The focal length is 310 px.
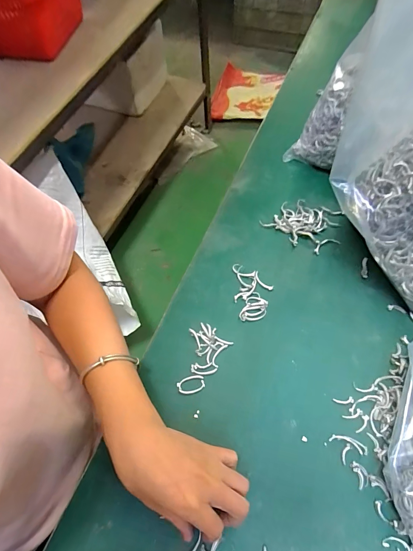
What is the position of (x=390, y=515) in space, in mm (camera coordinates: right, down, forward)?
(173, 226, 247)

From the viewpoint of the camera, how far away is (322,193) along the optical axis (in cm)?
49.1

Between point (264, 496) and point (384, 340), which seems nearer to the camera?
point (264, 496)

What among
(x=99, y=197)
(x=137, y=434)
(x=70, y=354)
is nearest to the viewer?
(x=137, y=434)

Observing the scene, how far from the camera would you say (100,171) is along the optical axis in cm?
140.6

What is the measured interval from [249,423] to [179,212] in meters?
1.368

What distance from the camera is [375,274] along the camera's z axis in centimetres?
40.2

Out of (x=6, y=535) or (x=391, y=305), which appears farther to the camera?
(x=391, y=305)

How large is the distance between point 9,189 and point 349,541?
16.65 inches

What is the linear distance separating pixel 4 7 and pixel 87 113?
60.8 centimetres

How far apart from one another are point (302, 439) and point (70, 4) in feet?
4.339

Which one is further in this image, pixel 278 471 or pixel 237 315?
pixel 237 315

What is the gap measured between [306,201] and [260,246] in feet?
0.345

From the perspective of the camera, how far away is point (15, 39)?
1.044m

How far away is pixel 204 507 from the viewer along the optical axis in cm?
20.6

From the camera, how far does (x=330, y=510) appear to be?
0.251 m

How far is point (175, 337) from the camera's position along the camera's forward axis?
0.358 m

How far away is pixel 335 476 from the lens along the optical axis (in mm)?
268

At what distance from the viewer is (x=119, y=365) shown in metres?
0.287

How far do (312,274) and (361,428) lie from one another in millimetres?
195

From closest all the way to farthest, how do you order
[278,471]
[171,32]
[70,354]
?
1. [278,471]
2. [70,354]
3. [171,32]

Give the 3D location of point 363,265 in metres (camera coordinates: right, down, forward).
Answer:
(0.199, -0.001, 0.411)

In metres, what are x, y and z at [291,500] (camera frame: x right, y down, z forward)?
(0.083, 0.219, 0.256)
